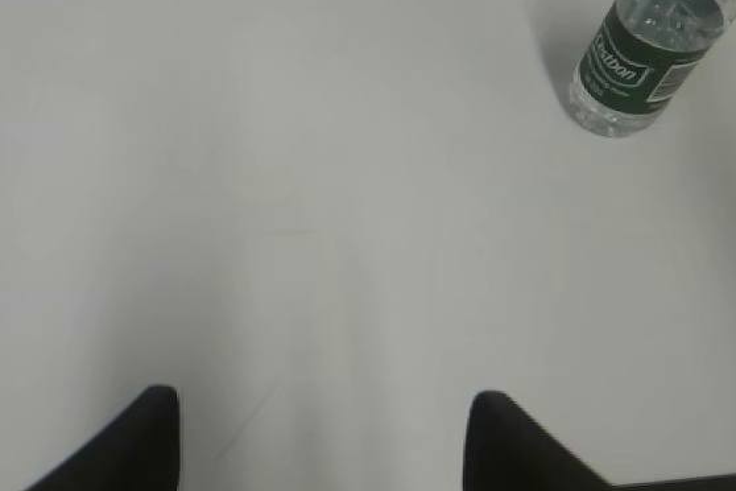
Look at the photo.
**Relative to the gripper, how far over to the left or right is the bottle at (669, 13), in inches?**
7.5 inches to the right

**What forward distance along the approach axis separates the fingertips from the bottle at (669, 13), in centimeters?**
~28.3 centimeters

